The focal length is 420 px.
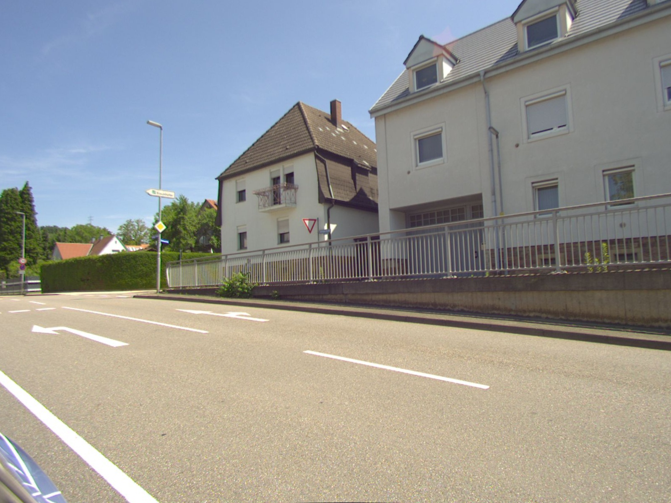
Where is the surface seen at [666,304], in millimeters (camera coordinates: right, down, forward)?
(5770, 908, 7107)

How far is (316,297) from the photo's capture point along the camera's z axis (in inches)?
519

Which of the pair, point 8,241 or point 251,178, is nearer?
point 251,178

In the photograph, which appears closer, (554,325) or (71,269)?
(554,325)

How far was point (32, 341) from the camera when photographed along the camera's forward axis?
8.36m

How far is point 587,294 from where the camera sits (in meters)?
7.93

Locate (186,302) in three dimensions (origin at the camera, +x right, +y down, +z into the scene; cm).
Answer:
(-582, 192, 1663)

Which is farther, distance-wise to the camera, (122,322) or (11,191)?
(11,191)

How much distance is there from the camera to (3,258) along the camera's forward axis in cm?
5491

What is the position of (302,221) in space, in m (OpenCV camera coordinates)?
(-1.58, -1.42, 20.69)

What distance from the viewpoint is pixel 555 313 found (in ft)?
27.4

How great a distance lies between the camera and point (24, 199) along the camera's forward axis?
57.3 meters

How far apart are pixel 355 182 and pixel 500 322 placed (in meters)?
16.1

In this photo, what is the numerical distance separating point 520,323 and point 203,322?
23.8ft

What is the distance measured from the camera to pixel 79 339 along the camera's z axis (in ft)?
27.5

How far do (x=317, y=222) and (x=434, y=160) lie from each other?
824 cm

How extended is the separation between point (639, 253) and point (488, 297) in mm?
6677

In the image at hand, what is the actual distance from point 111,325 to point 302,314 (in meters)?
4.67

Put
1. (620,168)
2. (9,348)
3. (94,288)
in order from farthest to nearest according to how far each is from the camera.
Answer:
(94,288) > (620,168) > (9,348)

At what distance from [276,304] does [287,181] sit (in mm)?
13330

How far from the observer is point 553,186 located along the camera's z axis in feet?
47.7

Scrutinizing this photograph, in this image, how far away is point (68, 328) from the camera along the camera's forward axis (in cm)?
993

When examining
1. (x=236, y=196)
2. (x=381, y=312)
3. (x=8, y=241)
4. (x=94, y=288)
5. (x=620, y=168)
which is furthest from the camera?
(x=8, y=241)
